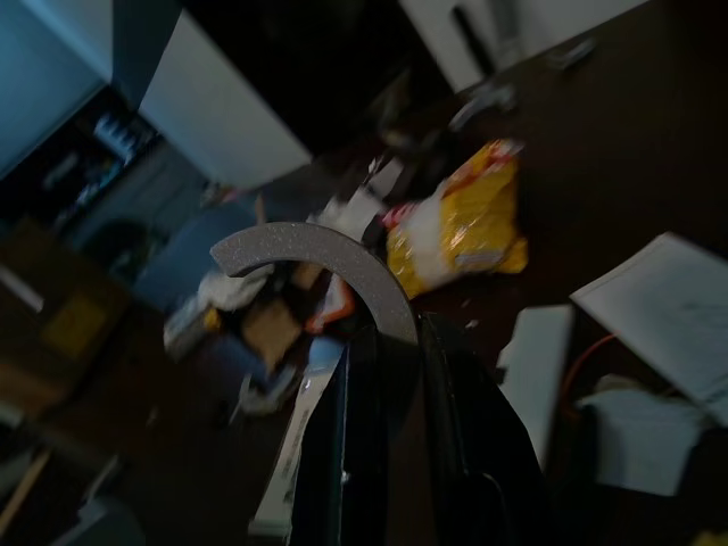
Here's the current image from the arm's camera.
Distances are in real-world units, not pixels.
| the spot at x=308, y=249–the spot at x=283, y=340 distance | 29.1 centimeters |
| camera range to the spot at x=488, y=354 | 23.2 centimeters |
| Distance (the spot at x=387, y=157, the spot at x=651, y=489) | 35.9 centimeters |
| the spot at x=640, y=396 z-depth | 16.6 centimeters |
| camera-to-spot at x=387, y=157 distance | 45.1 centimeters |
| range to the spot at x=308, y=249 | 9.7 centimeters |
